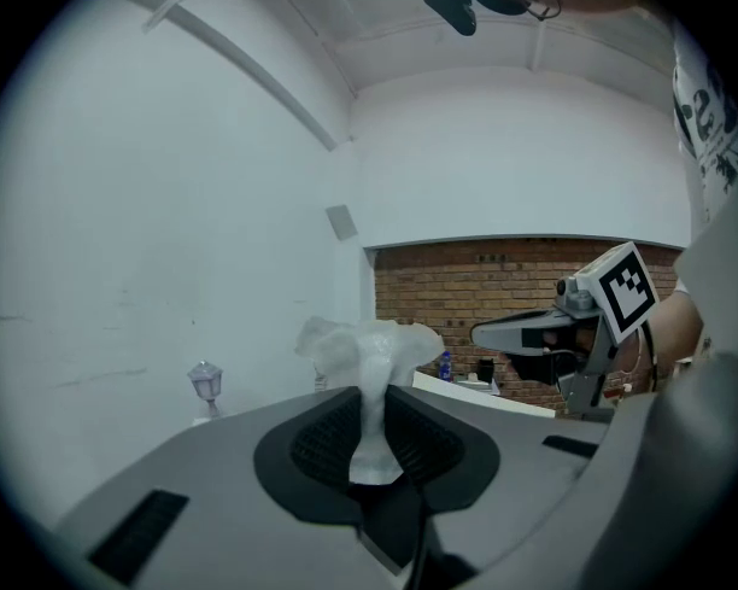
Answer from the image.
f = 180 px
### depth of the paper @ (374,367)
0.1 m

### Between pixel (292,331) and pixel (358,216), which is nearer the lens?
pixel (292,331)

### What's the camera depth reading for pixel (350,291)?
1.3 m

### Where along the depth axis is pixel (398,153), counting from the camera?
1.2 m

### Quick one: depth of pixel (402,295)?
1.4 m

